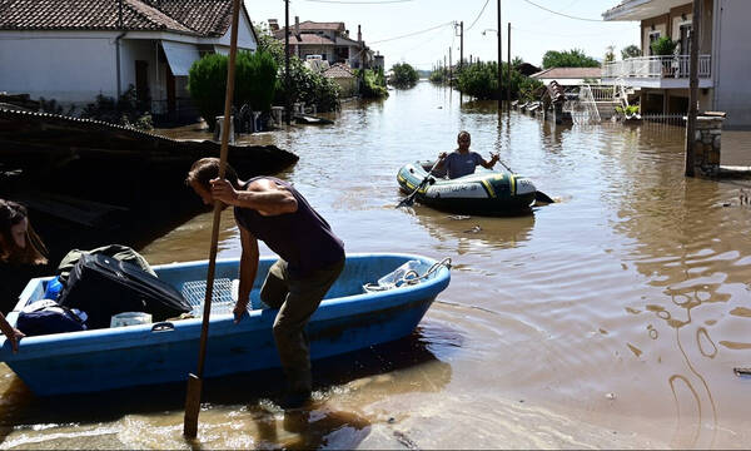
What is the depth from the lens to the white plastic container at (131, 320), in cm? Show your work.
Opposite edges: (110, 321), (152, 317)
True size across the line of sight ≈ 31.6 cm
Size in pixels = sqrt((152 - 110)^2 + (321 - 317)^2) = 42 px
Focal length ≈ 850 px
Depth = focal length * true size / size in pixels = 850 * 31.6 / 42 = 639.5 cm
